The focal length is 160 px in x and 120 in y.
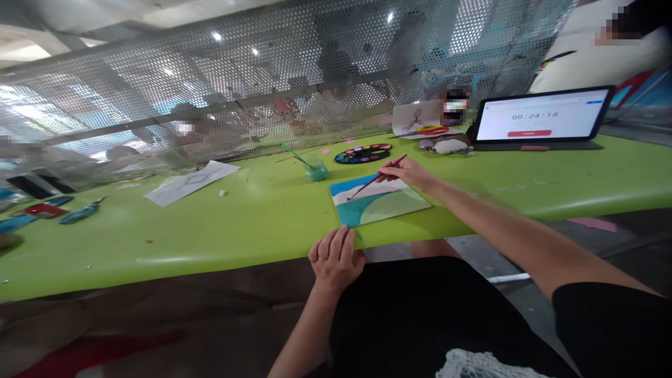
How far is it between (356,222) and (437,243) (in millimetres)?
414

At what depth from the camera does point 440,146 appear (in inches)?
18.94

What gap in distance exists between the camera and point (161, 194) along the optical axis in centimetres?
61.6

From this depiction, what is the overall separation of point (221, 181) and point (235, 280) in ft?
2.29

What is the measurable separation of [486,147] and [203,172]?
1.05 m

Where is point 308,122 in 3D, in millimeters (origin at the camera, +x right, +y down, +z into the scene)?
(-208, -542, 1026)

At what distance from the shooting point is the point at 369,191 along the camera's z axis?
1.284 feet

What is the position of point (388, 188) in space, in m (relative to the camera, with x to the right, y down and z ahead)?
(0.111, 0.000, 0.391)

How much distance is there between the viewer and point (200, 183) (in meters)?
0.63

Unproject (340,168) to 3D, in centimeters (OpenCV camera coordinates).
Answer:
(-0.3, -8.4, 53.4)

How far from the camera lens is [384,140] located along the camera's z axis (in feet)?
2.17

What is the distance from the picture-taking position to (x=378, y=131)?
2.498 feet

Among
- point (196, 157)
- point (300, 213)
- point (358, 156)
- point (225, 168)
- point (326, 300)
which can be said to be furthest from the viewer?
point (196, 157)

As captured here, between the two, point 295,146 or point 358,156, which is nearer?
point 358,156

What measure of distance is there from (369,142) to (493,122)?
377mm

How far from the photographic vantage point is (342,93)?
1198 millimetres

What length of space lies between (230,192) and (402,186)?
524mm

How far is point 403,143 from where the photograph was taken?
60.7cm

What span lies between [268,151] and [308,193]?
514 mm

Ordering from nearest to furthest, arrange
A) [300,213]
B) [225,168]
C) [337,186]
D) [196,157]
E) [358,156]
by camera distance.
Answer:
[300,213] → [337,186] → [358,156] → [225,168] → [196,157]

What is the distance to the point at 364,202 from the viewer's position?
0.36 m

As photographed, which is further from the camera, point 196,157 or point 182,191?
point 196,157

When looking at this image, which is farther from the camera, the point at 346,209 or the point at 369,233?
the point at 346,209
